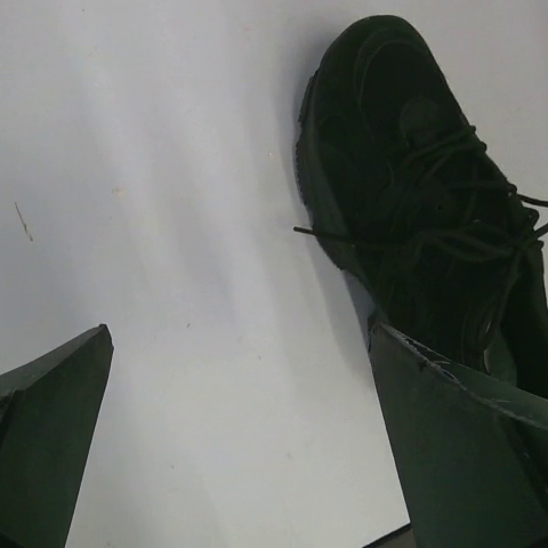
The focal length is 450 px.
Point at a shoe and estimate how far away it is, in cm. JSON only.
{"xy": [416, 211], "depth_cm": 25.7}
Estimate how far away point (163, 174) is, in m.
0.297
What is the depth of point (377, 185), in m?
0.267
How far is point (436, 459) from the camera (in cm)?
9.7
